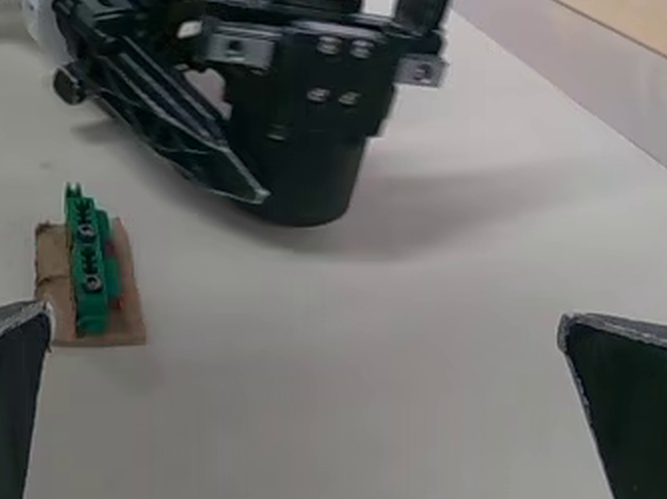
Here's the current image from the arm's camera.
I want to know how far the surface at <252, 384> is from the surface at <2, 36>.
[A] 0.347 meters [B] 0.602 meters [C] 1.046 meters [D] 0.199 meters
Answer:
D
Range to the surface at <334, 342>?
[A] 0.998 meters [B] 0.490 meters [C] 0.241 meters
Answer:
C
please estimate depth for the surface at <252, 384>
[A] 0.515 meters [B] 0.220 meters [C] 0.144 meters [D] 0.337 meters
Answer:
B
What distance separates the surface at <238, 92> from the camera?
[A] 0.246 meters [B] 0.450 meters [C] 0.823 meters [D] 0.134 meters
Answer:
A
